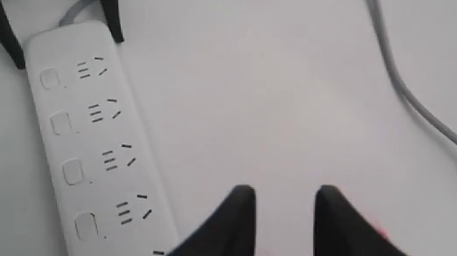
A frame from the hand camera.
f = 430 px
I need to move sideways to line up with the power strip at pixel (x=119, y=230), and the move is 112 mm to the left.
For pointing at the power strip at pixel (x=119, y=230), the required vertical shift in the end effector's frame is down.
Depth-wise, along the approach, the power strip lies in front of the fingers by 158 mm.
